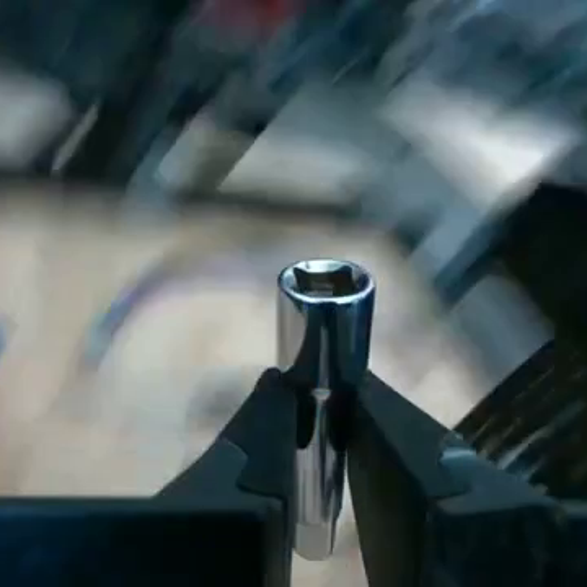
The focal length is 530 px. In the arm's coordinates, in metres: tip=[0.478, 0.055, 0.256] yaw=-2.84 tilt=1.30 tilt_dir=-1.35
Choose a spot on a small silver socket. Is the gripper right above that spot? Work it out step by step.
Small silver socket: pixel (326, 353)
Where the gripper would land: (320, 383)
Offset right in the picture ≈ -0.007 m
Offset up in the picture ≈ -0.012 m (measured parallel to the ground, though from here the point appears above the landing spot)
Picture right, in the arm's axes = (cos(yaw), sin(yaw)) = (cos(-2.84), sin(-2.84)) = (-0.955, -0.297)
Picture up, in the arm's axes = (-sin(yaw), cos(yaw)) = (0.297, -0.955)
Move = offset right × picture right + offset up × picture up = -0.007 × (-0.955, -0.297) + (-0.012) × (0.297, -0.955) = (0.003, 0.014) m
Target = tip + move = (0.478, 0.055) + (0.003, 0.014) = (0.481, 0.069) m
Distance to move = √(0.003² + 0.014²) = 0.014 m
Lined up (within 0.02 m)? 0.014 < 0.02, so yes
